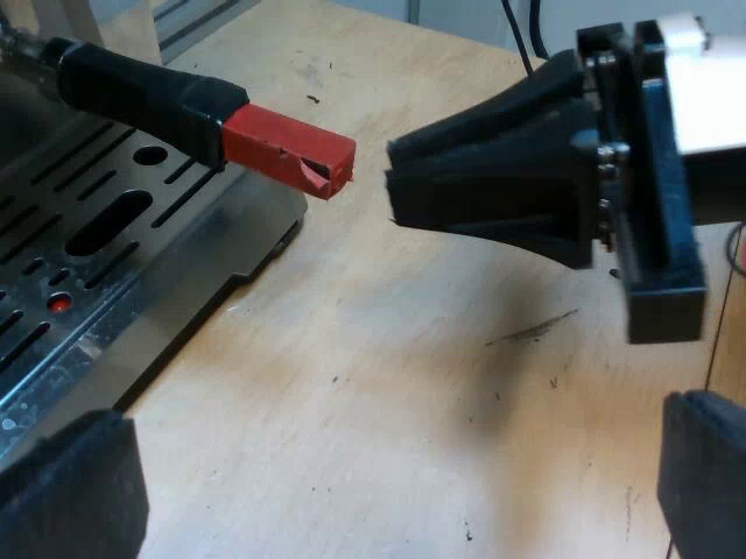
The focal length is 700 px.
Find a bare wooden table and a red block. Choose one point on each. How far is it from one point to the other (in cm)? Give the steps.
Bare wooden table: at (385, 384), depth ≈ 37.1 cm
Red block: at (286, 149), depth ≈ 25.3 cm
Difference across the image ≈ 10.5 cm
Depth difference = 37.1 - 25.3 = 11.8 cm
Distance = √(difference across the image² + depth difference²) = √(10.5² + 11.8²) = 15.8 cm
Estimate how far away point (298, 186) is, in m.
0.257
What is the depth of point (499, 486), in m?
0.333
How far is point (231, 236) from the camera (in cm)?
37.8
